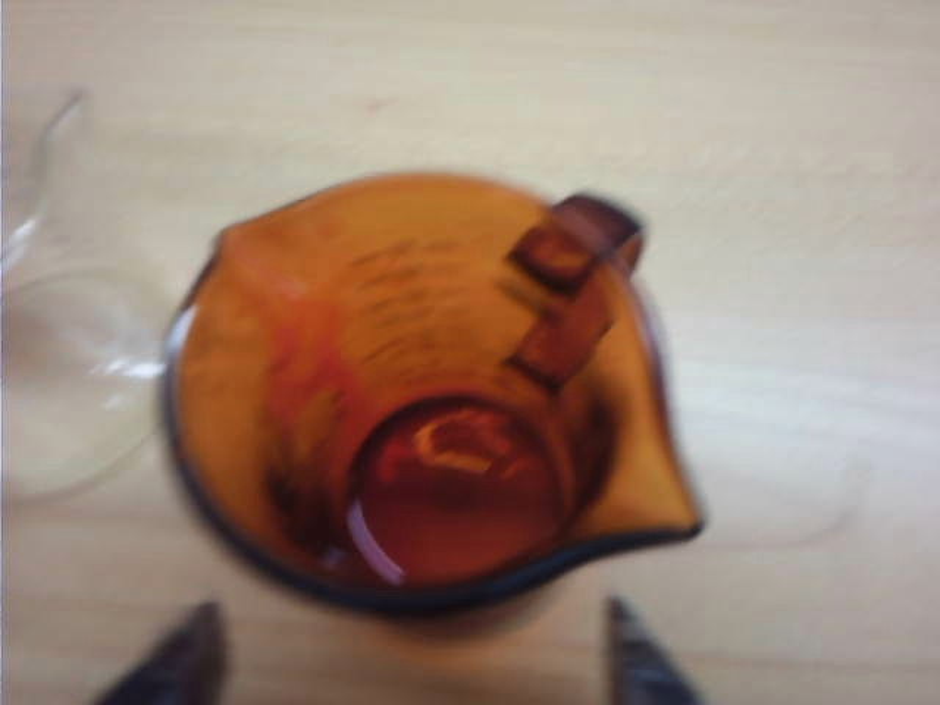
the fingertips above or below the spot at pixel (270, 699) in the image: above
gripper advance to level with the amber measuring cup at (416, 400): 50 mm
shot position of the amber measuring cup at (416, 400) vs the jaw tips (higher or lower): higher
